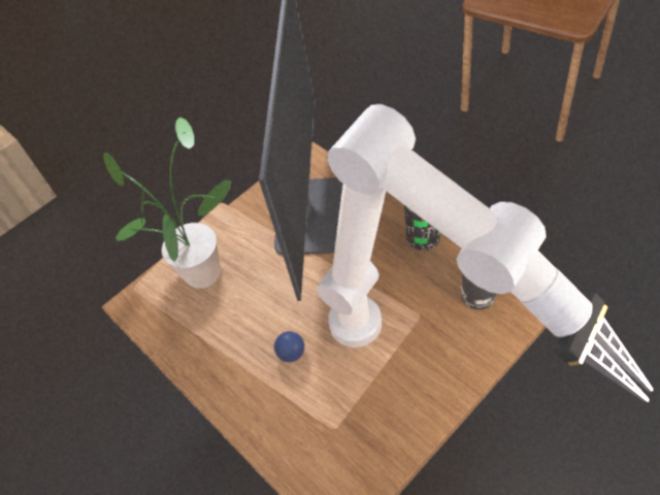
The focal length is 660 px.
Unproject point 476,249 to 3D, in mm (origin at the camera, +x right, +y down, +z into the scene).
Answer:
(182, 2, 825)

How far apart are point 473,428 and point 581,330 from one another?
3.474 ft

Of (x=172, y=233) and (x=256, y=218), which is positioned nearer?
(x=172, y=233)

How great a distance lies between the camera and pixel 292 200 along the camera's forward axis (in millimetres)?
1255

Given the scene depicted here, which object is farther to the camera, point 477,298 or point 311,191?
point 311,191

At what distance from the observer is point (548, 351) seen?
1.96 meters

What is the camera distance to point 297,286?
4.166 feet

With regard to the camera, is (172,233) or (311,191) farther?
(311,191)

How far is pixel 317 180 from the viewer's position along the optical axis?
1.60 m

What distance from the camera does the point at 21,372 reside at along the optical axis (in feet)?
7.04

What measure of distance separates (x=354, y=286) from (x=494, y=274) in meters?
0.38

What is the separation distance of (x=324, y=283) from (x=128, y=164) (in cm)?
169.9

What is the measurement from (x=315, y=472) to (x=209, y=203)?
1.717ft

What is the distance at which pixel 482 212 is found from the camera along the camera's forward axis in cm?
84.4

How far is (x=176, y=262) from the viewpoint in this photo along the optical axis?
4.548 ft

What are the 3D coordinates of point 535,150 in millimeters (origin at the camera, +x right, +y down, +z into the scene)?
(750, -355, 2423)

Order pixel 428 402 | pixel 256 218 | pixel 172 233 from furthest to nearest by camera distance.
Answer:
pixel 256 218, pixel 172 233, pixel 428 402

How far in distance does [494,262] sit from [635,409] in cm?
126.5

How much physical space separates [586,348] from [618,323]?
1.23 meters

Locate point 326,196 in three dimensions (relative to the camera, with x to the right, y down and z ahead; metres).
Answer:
(-0.009, -0.120, 1.567)

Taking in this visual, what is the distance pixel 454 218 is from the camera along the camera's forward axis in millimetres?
843

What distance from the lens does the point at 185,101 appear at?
2.83 metres

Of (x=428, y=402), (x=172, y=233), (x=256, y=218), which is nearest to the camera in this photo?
(x=428, y=402)
